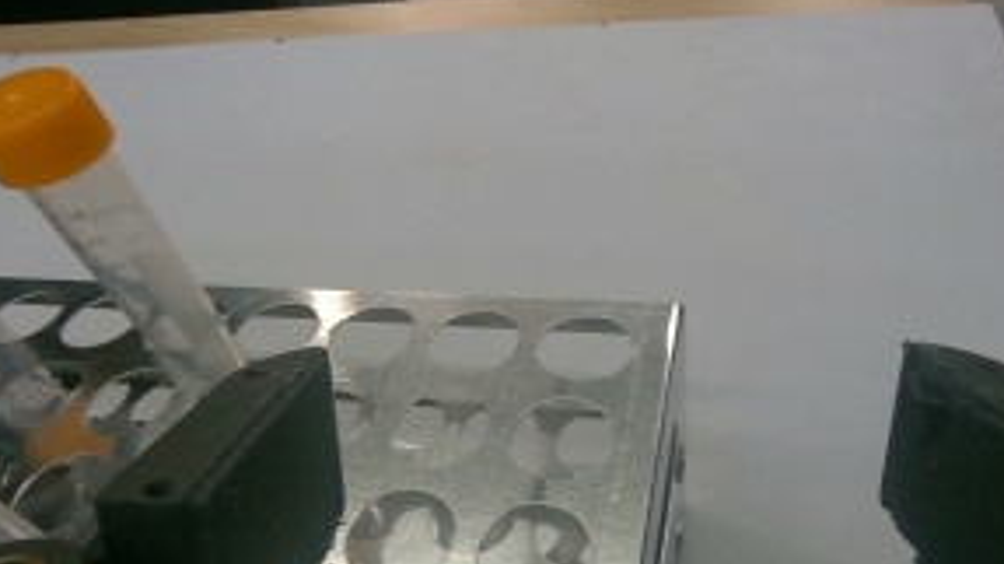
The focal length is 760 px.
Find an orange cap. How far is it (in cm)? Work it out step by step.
Position in the image: (33, 120)
Endpoints: (3, 79), (67, 176)
Apparent size = sqrt((67 - 3)^2 + (176 - 79)^2) = 116 px
Actual size ≈ 2.0 cm
Depth = focal length * actual size / apparent size = 760 * 2.0 / 116 = 13.1 cm
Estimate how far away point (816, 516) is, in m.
0.207
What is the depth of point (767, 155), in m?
0.318
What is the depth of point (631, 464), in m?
0.133
